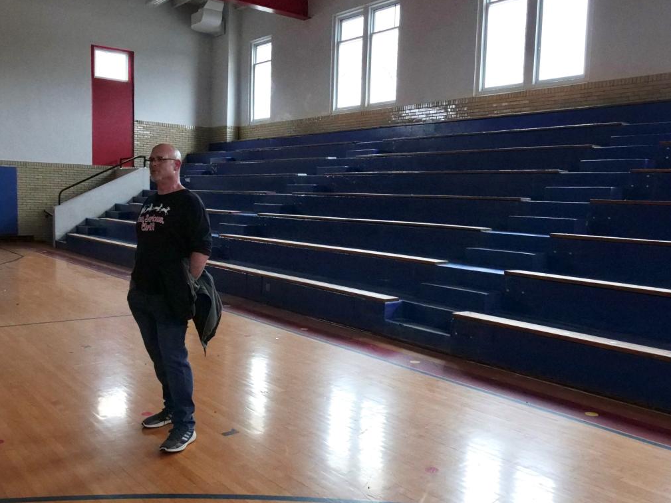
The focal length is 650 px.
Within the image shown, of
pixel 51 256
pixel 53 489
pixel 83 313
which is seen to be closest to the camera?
pixel 53 489

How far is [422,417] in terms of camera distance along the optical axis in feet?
10.8

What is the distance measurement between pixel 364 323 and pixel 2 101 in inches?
369

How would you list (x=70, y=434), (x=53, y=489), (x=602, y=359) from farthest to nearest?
1. (x=602, y=359)
2. (x=70, y=434)
3. (x=53, y=489)

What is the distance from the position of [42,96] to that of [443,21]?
293 inches

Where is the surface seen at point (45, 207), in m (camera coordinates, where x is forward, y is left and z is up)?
(12.21, 5.50, 0.83)

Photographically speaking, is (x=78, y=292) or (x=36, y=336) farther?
(x=78, y=292)

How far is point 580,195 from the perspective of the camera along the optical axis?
5733 millimetres

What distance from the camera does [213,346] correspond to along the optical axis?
15.3 ft

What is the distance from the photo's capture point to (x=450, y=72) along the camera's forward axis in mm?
9424

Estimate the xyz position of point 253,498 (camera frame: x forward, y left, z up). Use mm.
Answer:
(2361, 303, -914)

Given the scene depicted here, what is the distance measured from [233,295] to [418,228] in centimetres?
215

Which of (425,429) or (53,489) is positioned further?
(425,429)

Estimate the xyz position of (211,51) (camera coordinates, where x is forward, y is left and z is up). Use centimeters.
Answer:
(1405, 268, 432)

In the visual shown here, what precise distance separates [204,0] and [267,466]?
1239 cm

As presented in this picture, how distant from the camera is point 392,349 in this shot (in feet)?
15.6

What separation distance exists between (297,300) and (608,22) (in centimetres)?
502

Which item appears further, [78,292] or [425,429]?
[78,292]

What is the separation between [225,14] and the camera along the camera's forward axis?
44.5ft

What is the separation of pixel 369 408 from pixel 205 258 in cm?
130

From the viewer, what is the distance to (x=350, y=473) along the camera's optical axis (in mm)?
2604

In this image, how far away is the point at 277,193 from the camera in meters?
9.06

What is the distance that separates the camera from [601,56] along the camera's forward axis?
7750mm
